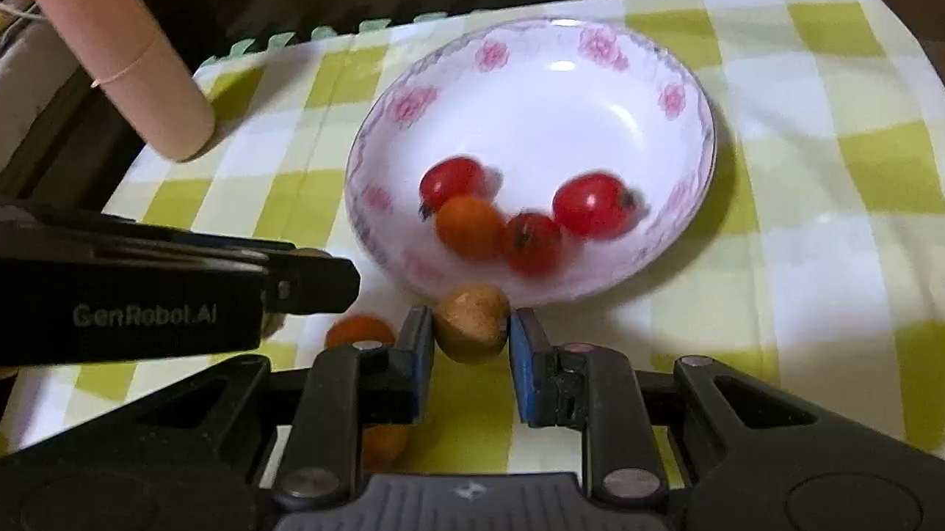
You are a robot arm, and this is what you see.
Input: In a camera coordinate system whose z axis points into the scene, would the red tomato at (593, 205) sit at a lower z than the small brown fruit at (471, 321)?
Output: no
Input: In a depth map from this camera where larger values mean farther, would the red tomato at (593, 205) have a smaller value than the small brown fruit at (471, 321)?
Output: no
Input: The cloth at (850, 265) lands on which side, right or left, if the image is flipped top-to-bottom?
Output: right
